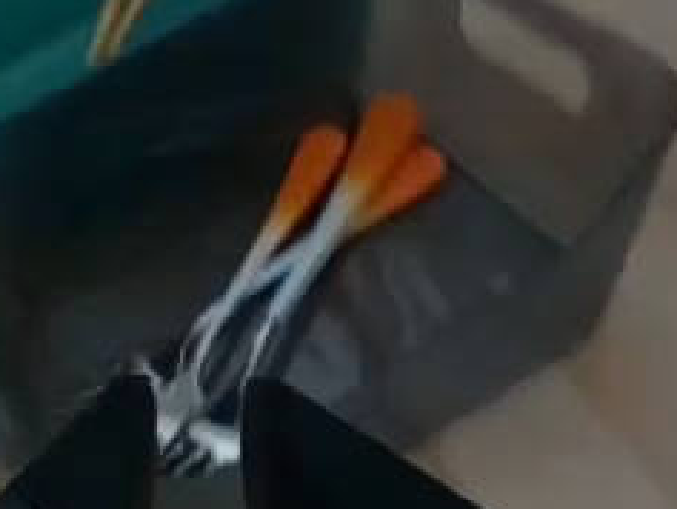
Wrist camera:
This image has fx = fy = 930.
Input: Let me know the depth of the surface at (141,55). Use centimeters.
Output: 31.4 centimeters
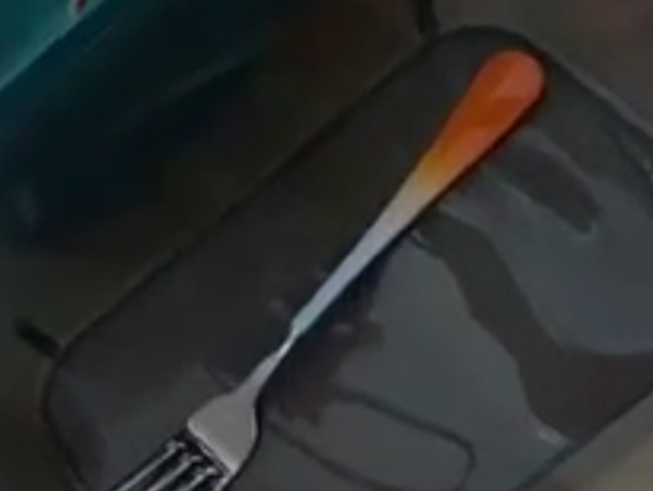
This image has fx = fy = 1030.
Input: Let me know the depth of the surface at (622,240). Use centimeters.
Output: 27.3 centimeters
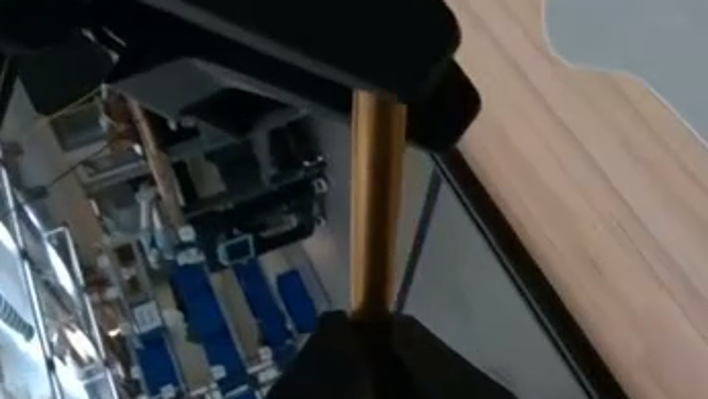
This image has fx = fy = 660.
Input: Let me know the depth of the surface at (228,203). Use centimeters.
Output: 455.1 centimeters
